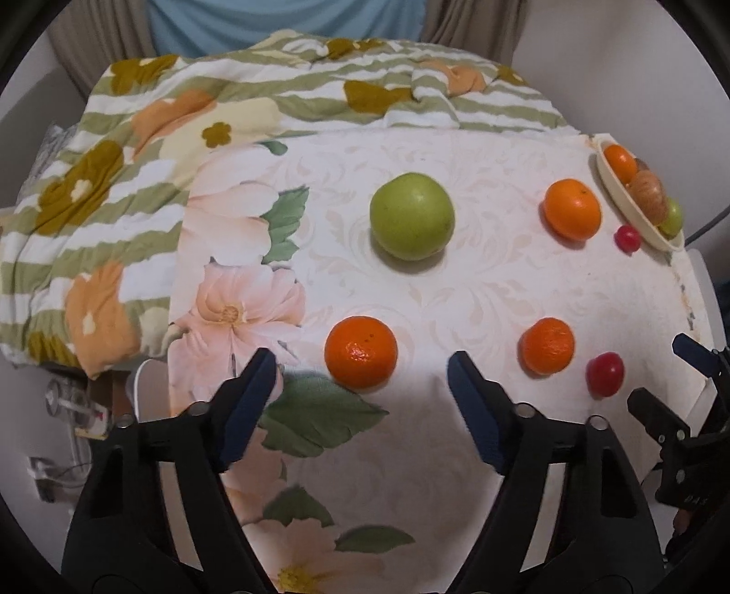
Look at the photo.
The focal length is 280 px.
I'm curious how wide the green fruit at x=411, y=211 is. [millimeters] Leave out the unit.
50
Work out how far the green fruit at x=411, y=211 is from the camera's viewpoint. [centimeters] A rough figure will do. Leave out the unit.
15
